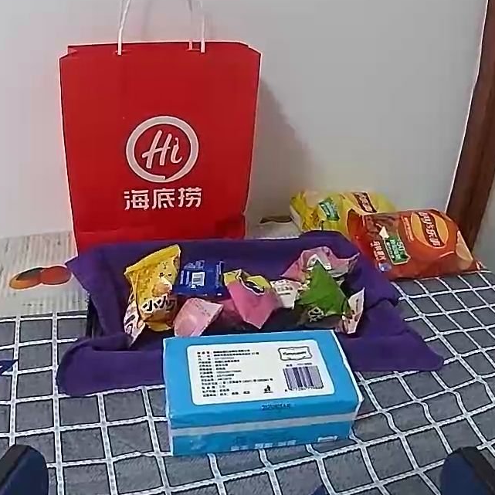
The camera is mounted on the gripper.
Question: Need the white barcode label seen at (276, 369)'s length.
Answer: 4.5 inches

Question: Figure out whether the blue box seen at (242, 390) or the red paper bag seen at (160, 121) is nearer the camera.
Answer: the blue box

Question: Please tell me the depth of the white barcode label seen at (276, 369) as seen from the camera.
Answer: 15.3 inches

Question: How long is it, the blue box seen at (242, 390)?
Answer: 6.1 inches

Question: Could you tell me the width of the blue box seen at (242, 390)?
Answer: 3.9 inches

